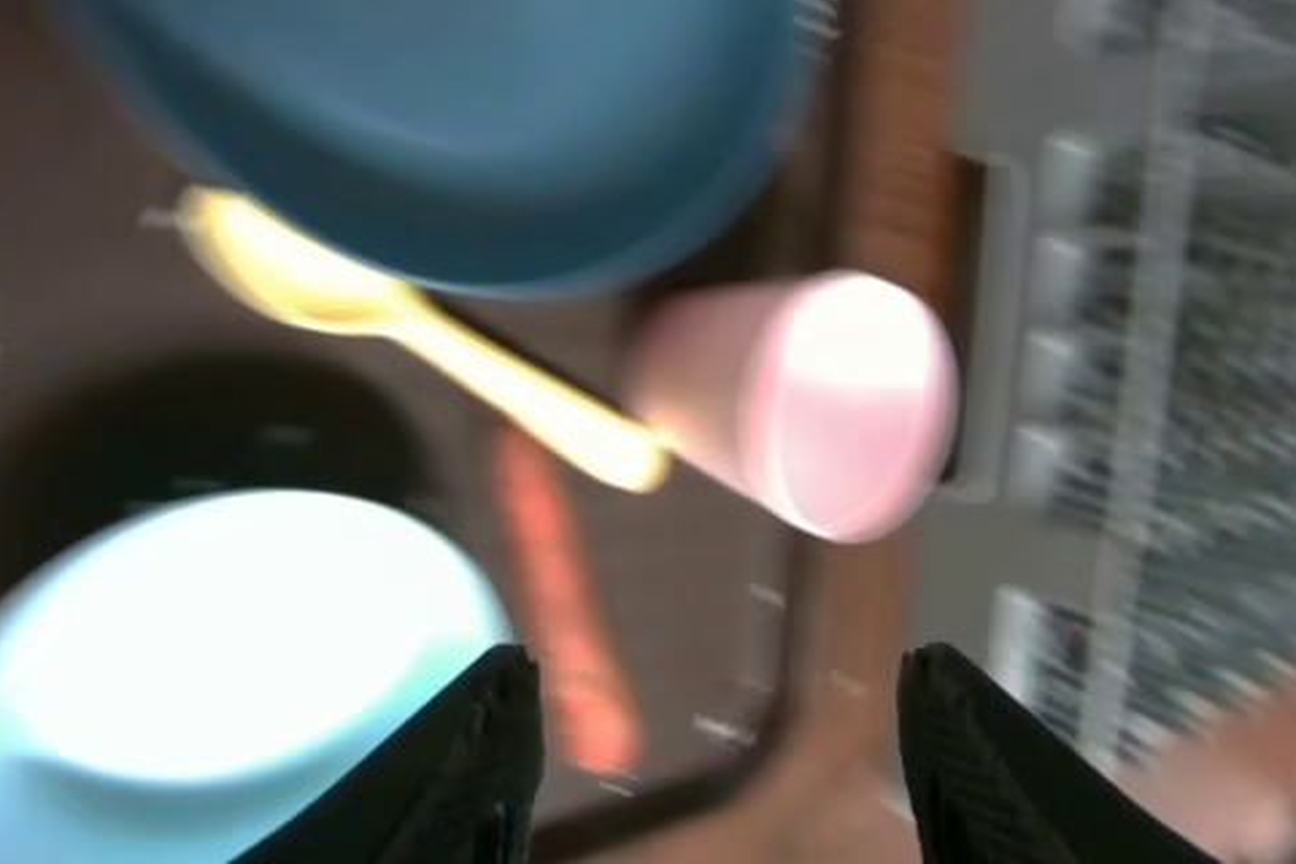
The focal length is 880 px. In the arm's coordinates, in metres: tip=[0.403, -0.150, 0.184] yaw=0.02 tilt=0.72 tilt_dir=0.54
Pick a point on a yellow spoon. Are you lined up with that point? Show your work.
Yellow spoon: pixel (295, 282)
Where the gripper would land if lowered straight down: (299, 433)
Gap right in the image ≈ -0.001 m
Gap up in the image ≈ 0.042 m
Image right, in the arm's axes = (cos(yaw), sin(yaw)) = (cos(0.02), sin(0.02)) = (1.000, 0.020)
Image up, in the arm's axes = (-sin(yaw), cos(yaw)) = (-0.020, 1.000)
Move = gap right * image right + gap up * image up = -0.001 * (1.000, 0.020) + 0.042 * (-0.020, 1.000) = (-0.002, 0.042) m
Target = tip + move = (0.403, -0.150) + (-0.002, 0.042) = (0.401, -0.108) m
Length of the move = sqrt((-0.002)^2 + 0.042^2) = 0.042 m
Lined up (within 0.02 m)? 0.042 >= 0.02, so no
